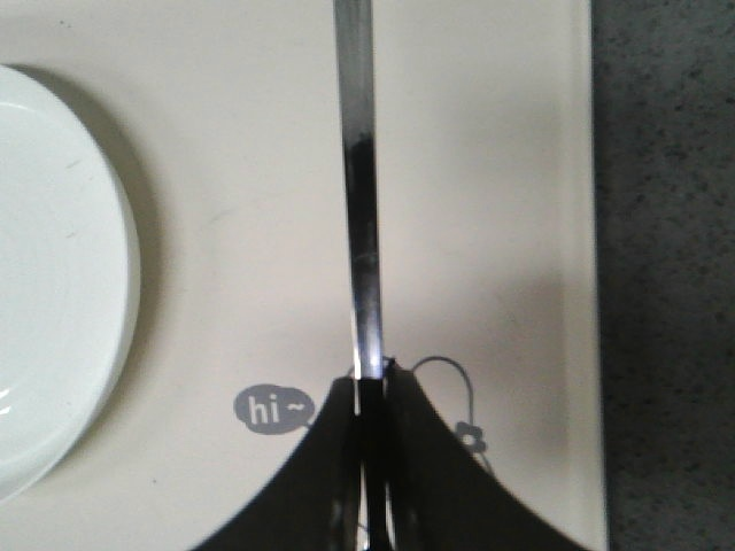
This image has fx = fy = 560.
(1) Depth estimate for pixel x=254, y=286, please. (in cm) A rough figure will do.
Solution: 22 centimetres
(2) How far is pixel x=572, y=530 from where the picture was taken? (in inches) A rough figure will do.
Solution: 7 inches
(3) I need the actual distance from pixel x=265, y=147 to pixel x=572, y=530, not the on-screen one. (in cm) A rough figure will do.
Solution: 17 centimetres
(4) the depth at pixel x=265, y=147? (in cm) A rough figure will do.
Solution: 22 centimetres
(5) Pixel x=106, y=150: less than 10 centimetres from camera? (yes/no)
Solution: no
